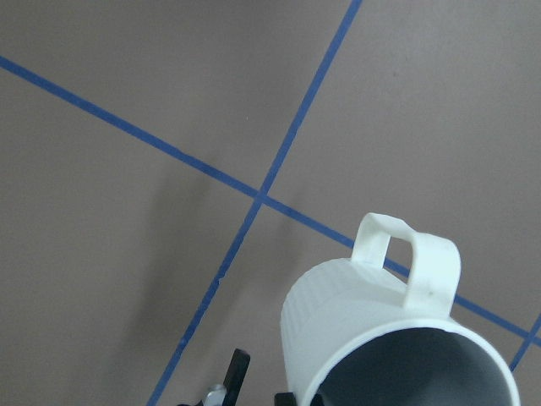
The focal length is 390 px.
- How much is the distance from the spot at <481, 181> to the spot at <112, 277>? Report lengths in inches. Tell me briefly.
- Around 17.2 inches, point to point.
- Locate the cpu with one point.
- This photo doesn't show any cpu.
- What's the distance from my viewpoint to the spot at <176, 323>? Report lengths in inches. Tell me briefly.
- Close to 17.4 inches.
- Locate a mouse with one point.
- This image doesn't seem to have a mouse in it.
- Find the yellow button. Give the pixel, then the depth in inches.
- I don't see any yellow button in this image.
